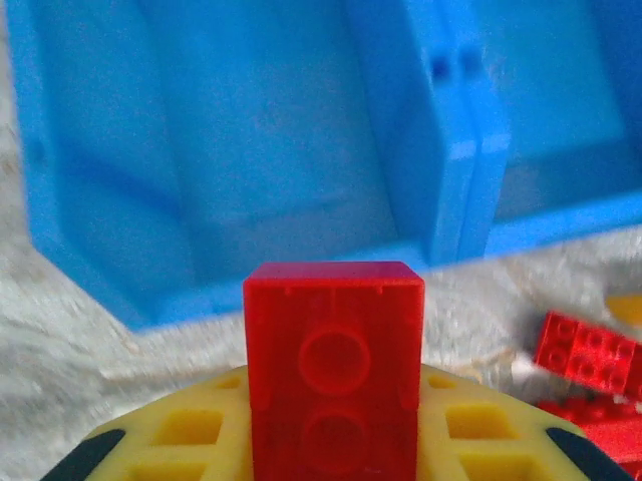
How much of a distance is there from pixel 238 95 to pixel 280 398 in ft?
0.74

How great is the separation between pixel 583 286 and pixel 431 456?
0.22m

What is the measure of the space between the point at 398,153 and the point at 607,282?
153 millimetres

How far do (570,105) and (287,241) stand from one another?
0.20 metres

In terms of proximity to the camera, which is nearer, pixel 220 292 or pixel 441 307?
pixel 220 292

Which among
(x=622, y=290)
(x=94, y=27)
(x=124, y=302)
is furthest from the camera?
(x=622, y=290)

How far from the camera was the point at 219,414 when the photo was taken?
0.07 meters

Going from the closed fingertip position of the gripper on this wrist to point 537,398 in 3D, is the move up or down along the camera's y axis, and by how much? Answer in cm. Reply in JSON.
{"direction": "down", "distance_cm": 5.6}

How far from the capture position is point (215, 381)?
7.9 centimetres

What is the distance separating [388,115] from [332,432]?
0.17 m

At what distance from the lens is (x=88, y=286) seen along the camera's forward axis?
149 mm

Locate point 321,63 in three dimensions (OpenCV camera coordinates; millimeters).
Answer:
(-3, -113, 250)

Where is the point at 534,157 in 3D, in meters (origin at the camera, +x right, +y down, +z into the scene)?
(0.128, -0.051, 0.239)

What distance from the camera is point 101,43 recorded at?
18.9 cm

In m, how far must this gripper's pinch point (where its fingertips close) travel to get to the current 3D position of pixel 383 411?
0.03

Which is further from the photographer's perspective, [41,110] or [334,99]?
[334,99]

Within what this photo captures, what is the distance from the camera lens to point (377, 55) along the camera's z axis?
0.629ft

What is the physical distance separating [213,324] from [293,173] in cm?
10.3

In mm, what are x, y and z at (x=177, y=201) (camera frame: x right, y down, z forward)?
(-91, -24, 239)

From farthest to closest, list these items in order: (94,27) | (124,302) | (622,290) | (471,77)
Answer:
1. (622,290)
2. (94,27)
3. (124,302)
4. (471,77)

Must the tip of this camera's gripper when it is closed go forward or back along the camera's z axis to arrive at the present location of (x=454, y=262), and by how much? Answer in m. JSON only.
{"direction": "forward", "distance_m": 0.088}

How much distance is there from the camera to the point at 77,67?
162 mm

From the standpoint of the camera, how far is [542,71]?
0.807 ft

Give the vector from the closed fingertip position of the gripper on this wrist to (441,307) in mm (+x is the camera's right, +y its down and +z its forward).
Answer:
(67, 4, 140)

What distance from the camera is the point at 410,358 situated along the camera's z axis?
0.203ft

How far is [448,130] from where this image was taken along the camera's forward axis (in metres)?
0.13
